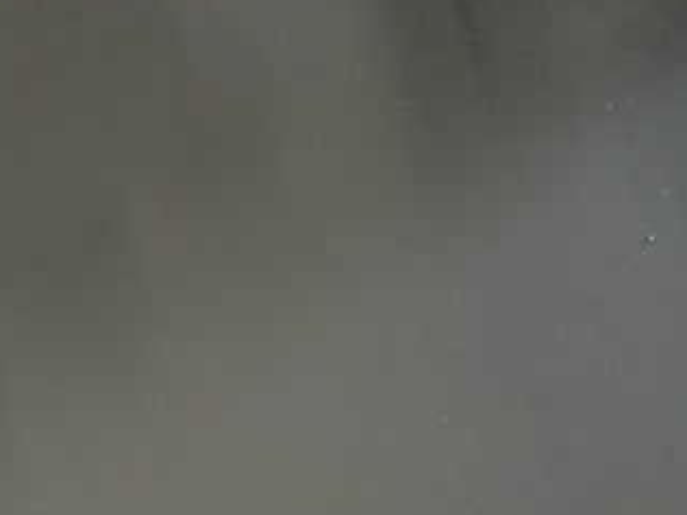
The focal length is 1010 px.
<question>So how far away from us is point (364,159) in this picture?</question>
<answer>0.388 m</answer>
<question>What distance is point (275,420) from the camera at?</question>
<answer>0.368 m</answer>
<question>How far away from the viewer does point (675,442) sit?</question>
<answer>0.390 m</answer>
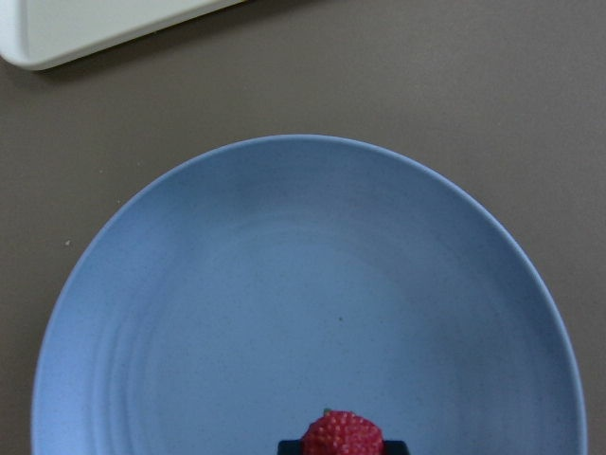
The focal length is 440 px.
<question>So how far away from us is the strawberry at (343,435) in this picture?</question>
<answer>0.115 m</answer>
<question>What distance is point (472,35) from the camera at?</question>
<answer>0.229 m</answer>
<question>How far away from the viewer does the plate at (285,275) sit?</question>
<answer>0.211 m</answer>
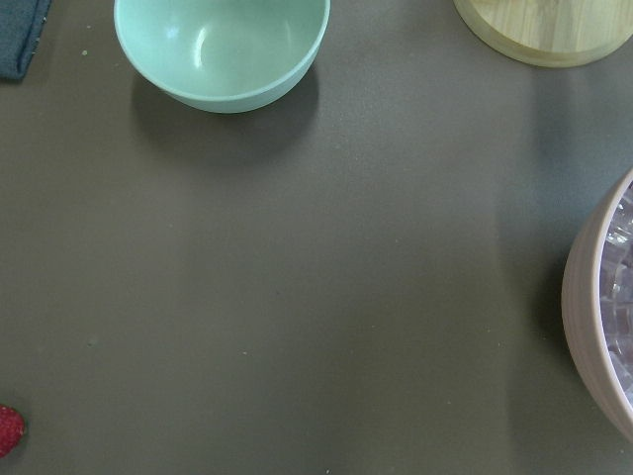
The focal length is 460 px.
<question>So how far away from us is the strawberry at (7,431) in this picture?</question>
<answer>0.272 m</answer>
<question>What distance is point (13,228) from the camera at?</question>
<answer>0.318 m</answer>
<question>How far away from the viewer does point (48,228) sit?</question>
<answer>0.317 m</answer>
